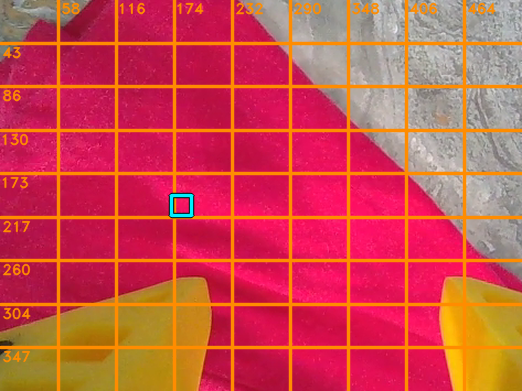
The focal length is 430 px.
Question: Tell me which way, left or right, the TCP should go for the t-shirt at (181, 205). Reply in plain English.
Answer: From what I can see, left.

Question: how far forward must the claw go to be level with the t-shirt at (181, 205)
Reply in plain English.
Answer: Close to 5.2 centimetres.

